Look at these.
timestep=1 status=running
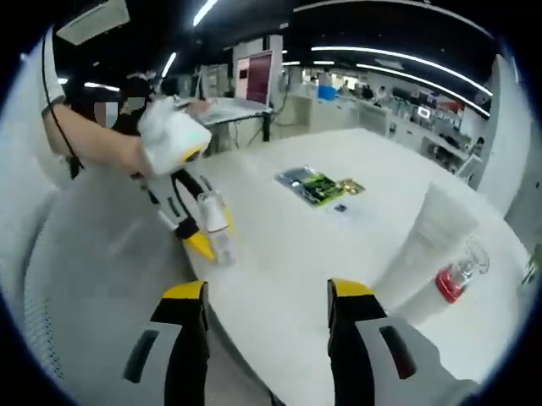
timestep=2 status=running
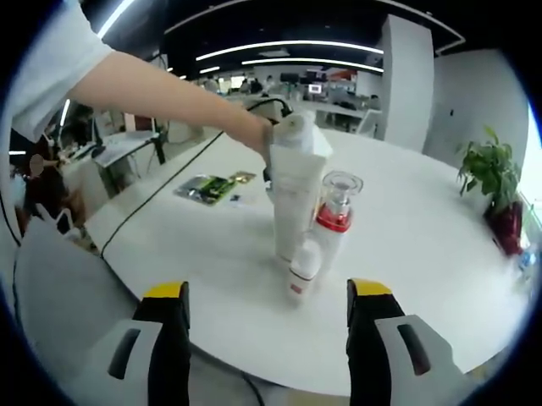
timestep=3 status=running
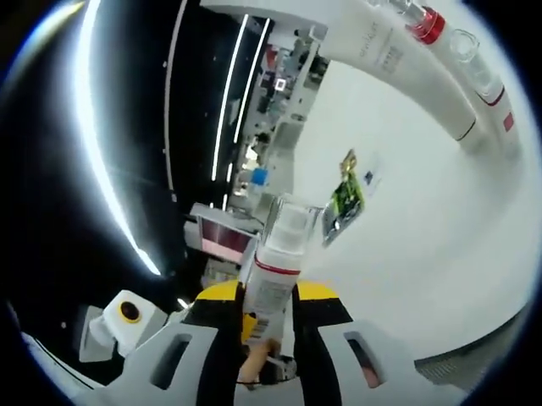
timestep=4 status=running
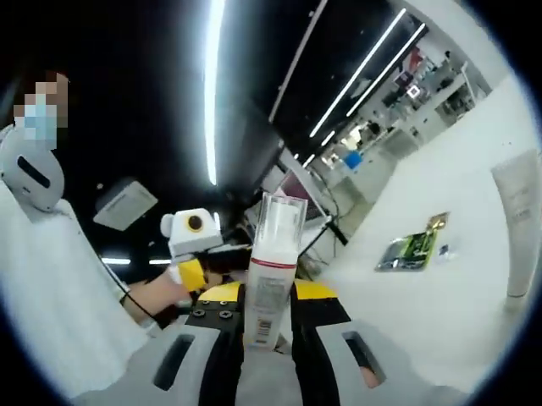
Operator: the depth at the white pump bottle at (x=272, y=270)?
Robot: About 9.6 cm from the camera.
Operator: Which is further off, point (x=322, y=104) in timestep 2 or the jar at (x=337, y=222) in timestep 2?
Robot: Point (x=322, y=104) in timestep 2, I'd say.
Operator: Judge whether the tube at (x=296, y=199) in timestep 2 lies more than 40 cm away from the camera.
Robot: No.
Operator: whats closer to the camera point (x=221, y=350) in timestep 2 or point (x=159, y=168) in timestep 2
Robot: Closer: point (x=221, y=350) in timestep 2
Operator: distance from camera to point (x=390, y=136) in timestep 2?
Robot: Roughly 213.4 cm from the viewpoint.
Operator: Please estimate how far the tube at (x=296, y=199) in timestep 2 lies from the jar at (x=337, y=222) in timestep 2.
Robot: About 4.8 cm apart.
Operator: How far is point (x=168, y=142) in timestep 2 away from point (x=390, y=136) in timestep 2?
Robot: I get 411.2 cm.
